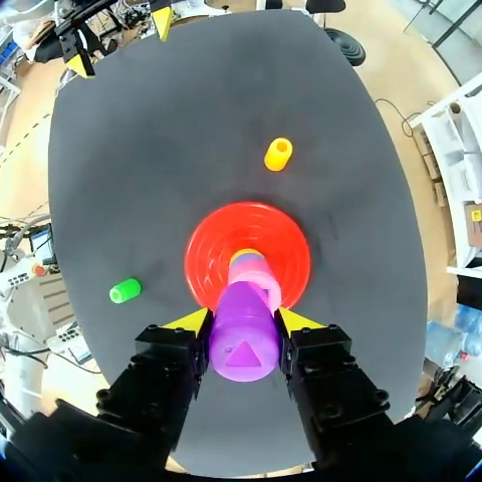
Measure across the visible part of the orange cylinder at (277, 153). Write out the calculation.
Physical span ≈ 3.2 cm
Edge pixels: (267, 149), (290, 160)
Apparent span = √((290 − 267)² + (160 − 149)²) = 25 px
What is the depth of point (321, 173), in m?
0.29
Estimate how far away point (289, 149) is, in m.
0.24
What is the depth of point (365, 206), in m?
0.29
